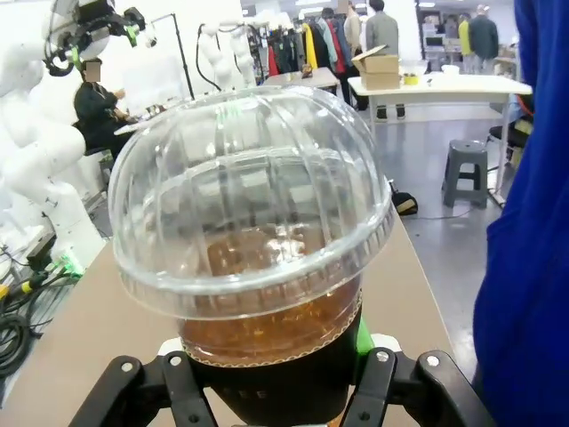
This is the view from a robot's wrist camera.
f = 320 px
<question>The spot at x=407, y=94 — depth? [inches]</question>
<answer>60.2 in.</answer>
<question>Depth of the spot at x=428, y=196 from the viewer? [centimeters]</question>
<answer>227.4 cm.</answer>
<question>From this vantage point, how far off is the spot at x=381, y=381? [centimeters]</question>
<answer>8.6 cm.</answer>
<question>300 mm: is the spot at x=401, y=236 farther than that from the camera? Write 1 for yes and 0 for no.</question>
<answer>1</answer>
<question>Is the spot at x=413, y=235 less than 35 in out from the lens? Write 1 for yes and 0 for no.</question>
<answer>0</answer>
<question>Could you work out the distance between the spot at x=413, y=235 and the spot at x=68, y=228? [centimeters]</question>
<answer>183.3 cm.</answer>
